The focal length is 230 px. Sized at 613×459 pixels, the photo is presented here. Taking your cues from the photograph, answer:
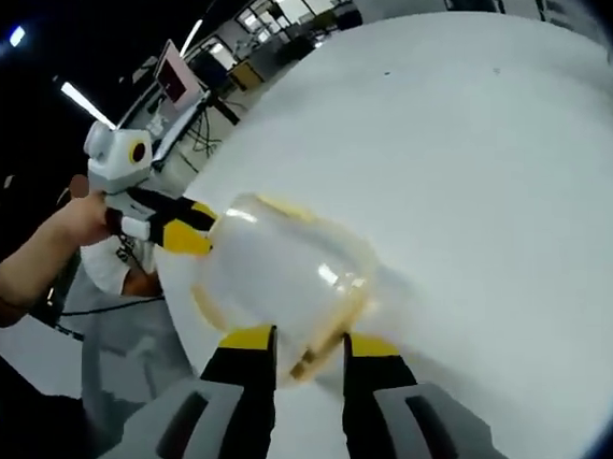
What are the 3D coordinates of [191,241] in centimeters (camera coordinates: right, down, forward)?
(-10.7, 1.1, 19.5)

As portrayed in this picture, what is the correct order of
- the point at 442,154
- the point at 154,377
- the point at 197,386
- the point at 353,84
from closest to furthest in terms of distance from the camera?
the point at 197,386 < the point at 442,154 < the point at 154,377 < the point at 353,84

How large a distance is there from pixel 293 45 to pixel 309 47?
32.2cm

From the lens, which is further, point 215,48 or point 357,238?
point 215,48

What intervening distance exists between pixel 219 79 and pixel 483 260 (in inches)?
220.63

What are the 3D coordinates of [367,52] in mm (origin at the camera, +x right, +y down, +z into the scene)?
(164, -476, 458)

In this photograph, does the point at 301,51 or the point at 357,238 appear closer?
the point at 357,238

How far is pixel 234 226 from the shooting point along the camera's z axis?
0.645ft

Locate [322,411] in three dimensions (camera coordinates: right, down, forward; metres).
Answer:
(0.014, 0.154, 0.148)

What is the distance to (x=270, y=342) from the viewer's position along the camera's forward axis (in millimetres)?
92

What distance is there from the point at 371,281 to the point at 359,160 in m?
0.152

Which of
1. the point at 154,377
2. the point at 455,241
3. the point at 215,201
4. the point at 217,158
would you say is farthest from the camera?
the point at 217,158

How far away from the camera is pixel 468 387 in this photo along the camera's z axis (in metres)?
0.099

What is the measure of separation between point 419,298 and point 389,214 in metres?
0.086

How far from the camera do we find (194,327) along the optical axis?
0.978 ft

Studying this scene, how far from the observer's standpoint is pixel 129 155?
18.1 centimetres

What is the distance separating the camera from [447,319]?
134 millimetres

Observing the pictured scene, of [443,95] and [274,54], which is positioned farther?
[274,54]

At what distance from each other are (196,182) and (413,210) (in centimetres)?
63.0

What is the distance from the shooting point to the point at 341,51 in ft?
1.873

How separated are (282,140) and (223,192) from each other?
0.539 feet

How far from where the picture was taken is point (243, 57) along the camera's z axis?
3814 mm

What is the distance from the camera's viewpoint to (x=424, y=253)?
0.171 m
